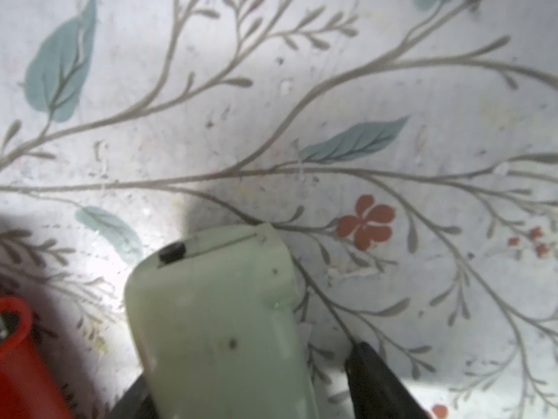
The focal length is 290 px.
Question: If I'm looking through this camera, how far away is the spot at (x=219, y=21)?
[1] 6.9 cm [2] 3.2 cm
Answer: 1

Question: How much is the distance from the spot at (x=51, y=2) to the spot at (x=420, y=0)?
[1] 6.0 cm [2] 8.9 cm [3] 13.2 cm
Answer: 2

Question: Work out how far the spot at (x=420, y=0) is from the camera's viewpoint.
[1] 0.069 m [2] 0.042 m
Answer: 1

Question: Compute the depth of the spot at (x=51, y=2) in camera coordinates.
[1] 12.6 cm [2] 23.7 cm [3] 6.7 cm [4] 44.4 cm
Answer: 3

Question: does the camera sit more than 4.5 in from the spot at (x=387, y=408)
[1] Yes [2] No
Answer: 2

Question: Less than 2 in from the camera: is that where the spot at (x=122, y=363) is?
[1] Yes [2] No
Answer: 2

